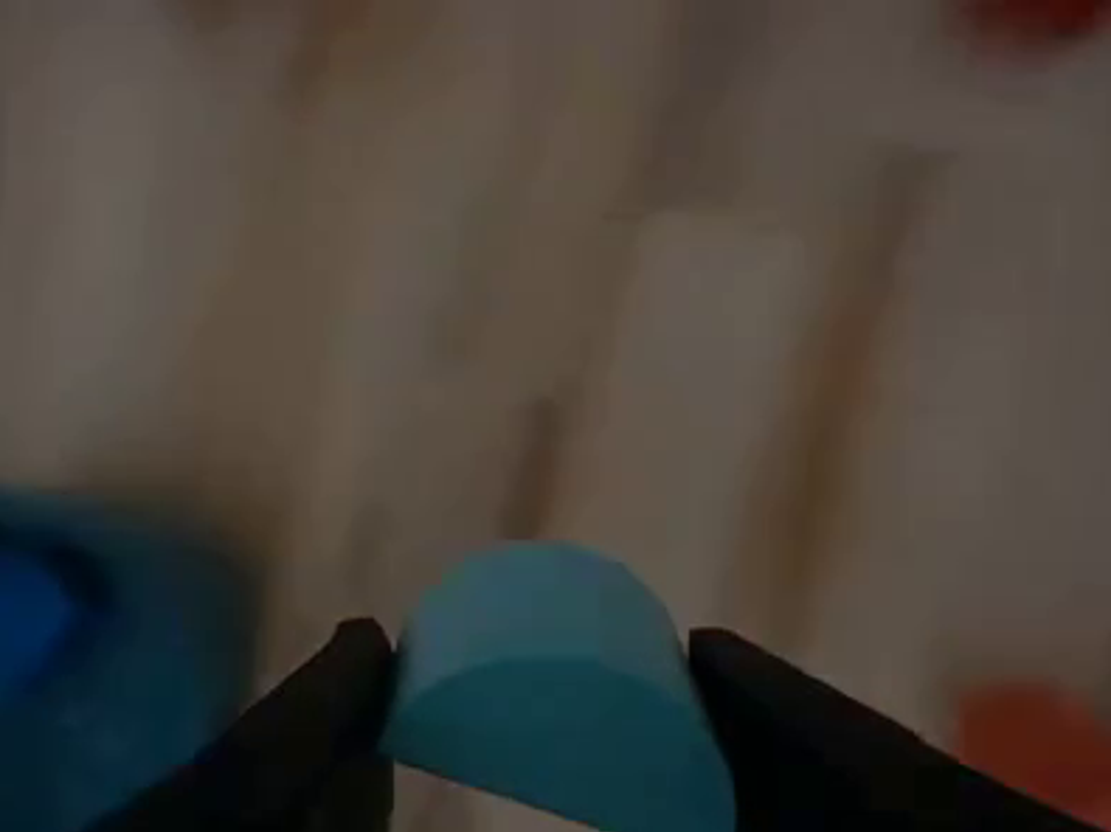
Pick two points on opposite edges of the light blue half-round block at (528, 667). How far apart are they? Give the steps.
Actual size: about 3.3 cm
Edge pixels: (406, 627), (710, 728)
Apparent size = sqrt((710 - 406)^2 + (728 - 627)^2) = 320 px
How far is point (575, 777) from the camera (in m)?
0.085
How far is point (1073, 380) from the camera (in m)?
0.208
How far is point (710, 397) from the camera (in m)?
0.226
